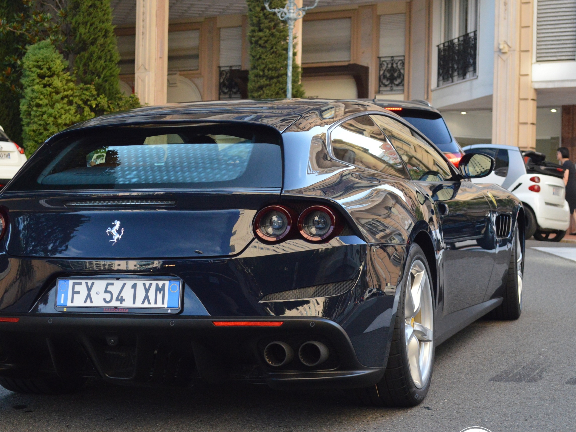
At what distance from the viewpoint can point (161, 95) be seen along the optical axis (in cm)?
2558

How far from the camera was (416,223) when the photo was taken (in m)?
4.19

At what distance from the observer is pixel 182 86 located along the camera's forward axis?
32253 millimetres

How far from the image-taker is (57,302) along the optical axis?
352 centimetres

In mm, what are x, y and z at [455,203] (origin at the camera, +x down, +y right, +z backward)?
(-68, 944, -5101)

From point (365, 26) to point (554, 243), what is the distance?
1586 centimetres

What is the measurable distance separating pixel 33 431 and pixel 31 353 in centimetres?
33

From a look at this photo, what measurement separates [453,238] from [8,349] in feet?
7.98

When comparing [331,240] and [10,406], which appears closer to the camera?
[331,240]

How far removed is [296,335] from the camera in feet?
11.4

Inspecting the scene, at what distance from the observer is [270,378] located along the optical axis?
3.55 meters

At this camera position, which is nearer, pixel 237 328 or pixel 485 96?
pixel 237 328

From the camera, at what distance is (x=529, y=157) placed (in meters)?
17.8

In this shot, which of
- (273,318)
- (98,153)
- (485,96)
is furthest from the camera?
(485,96)

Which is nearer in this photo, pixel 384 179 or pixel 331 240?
pixel 331 240

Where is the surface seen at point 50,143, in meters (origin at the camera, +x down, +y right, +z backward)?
(-0.34, -1.11, -4.15)

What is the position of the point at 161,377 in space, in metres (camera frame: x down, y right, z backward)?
(0.66, -0.51, -3.62)

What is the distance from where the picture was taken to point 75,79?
74.9 ft

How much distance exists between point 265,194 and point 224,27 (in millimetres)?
28860

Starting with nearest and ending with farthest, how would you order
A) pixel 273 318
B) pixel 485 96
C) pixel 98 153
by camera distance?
pixel 273 318, pixel 98 153, pixel 485 96

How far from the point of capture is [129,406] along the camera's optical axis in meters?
4.18

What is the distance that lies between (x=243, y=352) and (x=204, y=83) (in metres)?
28.8

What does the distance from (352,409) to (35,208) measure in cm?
167
